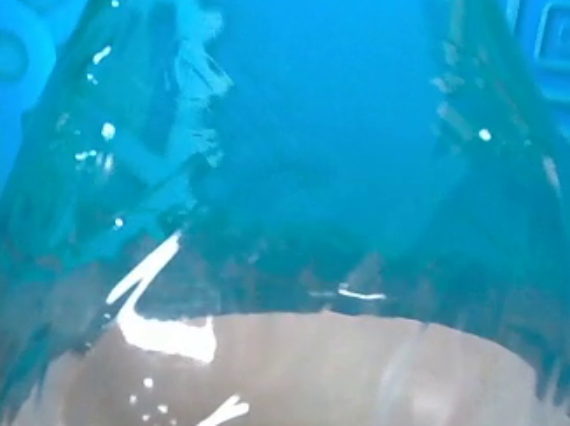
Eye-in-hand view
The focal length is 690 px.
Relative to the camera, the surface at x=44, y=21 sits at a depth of 42.0cm.
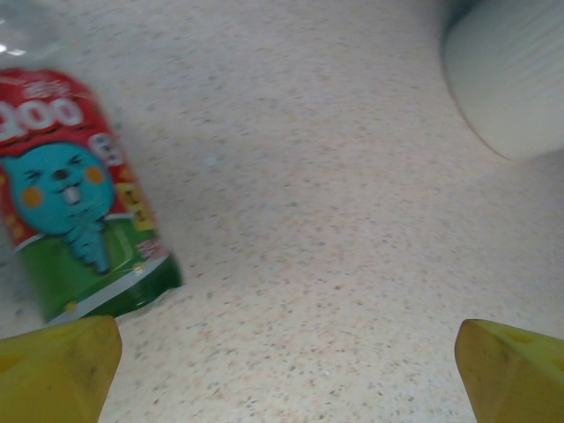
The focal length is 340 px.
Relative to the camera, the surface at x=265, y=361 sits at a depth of 22.6cm.
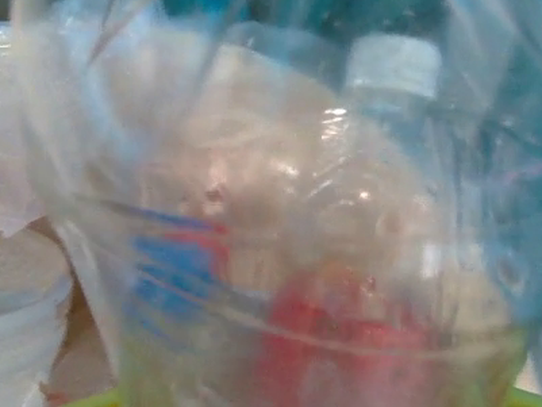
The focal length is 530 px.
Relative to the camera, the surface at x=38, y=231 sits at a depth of 16.2cm.
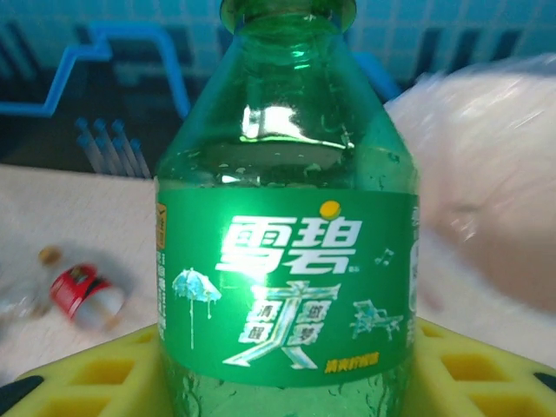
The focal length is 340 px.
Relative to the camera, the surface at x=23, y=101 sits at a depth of 59.8cm.
